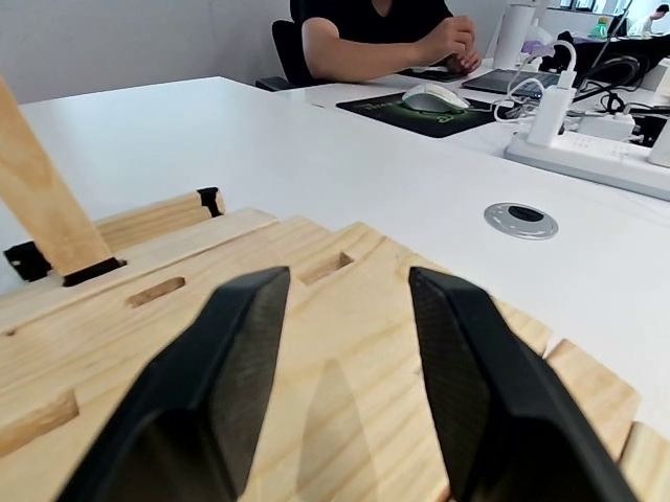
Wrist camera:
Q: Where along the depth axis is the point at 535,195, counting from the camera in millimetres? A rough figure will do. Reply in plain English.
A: The point at 535,195 has a depth from the camera of 321 mm.
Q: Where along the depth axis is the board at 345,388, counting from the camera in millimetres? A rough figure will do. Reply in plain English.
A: The board at 345,388 has a depth from the camera of 126 mm.
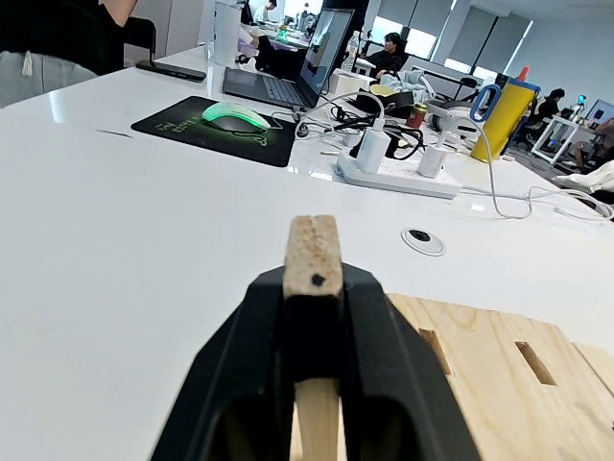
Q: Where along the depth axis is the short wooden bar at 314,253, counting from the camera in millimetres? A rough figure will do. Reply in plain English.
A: The short wooden bar at 314,253 has a depth from the camera of 75 mm.
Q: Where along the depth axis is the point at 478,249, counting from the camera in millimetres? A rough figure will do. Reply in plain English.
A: The point at 478,249 has a depth from the camera of 398 mm.
